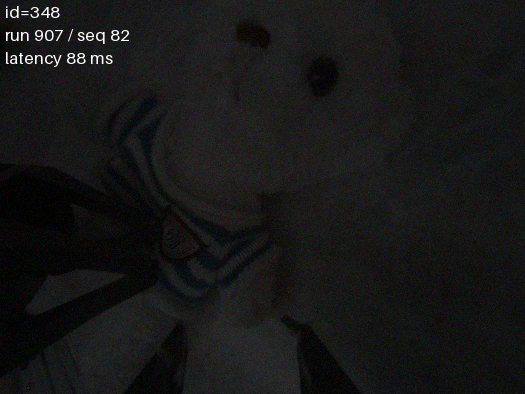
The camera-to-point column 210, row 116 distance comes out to 4.7 in.
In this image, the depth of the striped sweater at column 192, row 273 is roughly 5.2 in.
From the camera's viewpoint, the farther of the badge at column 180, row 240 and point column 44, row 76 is point column 44, row 76.
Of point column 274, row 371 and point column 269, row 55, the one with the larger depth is point column 274, row 371.
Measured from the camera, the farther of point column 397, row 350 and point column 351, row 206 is point column 351, row 206.
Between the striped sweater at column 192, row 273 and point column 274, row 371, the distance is 3.5 in.
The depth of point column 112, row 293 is 3.8 in.
